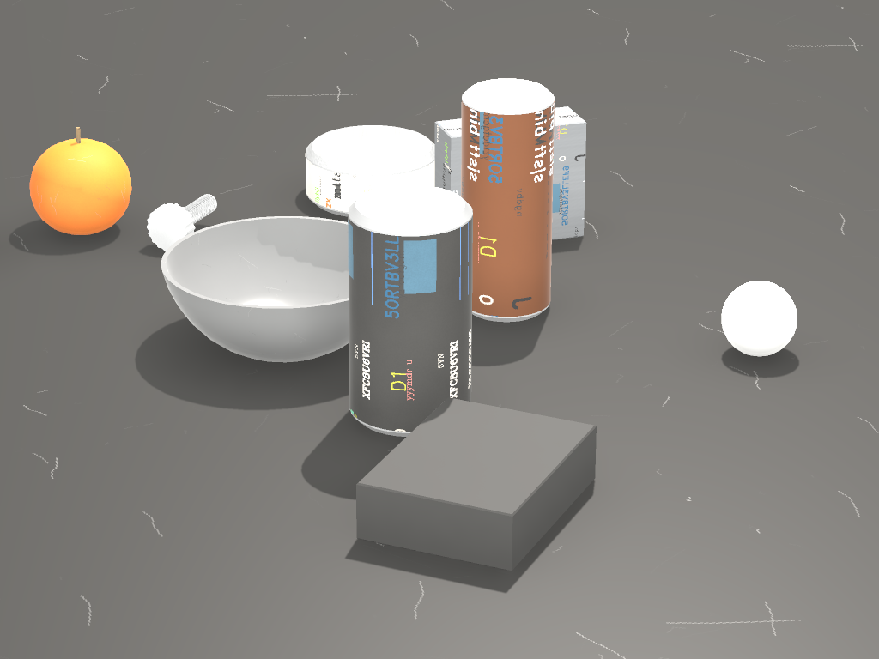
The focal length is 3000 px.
Question: How far back from the lens is the ball? I need it in metres. Return JSON.
Answer: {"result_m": 1.68}

Question: How far back from the lens is the box at 476,483? I need it in metres. Return JSON.
Answer: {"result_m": 1.48}

Question: How far back from the lens is the can at 409,305? I need it in metres. Return JSON.
Answer: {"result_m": 1.57}

Question: Would the can at 409,305 make it through a 0.03 m-wide passage? Return JSON.
Answer: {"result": false}

Question: Can you measure the ball at 759,318 to the can at 409,305? I need it in metres. Return JSON.
Answer: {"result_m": 0.22}

Question: Determine the physical width of the ball. I need it in metres. Return JSON.
Answer: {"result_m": 0.04}

Question: Need the can at 409,305's length. I need it in metres. Return JSON.
Answer: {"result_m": 0.13}

